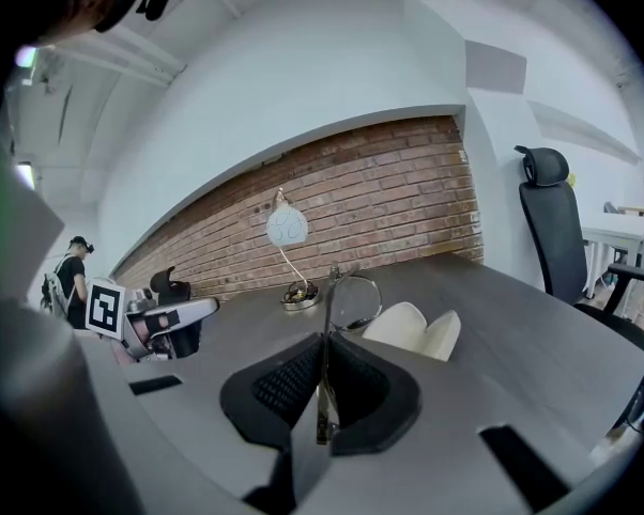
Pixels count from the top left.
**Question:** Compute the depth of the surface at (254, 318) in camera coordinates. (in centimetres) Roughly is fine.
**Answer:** About 57 centimetres.

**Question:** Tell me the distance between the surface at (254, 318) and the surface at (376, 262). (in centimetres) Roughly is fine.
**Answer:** Somewhere around 60 centimetres.

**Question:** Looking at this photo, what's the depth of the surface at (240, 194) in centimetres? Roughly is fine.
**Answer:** 88 centimetres or so.

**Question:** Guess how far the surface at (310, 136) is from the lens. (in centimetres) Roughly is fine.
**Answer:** Roughly 63 centimetres.

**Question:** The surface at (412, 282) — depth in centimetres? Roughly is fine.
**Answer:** Somewhere near 50 centimetres.

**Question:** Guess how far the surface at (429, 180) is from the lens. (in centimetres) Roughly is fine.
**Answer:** Estimated at 63 centimetres.

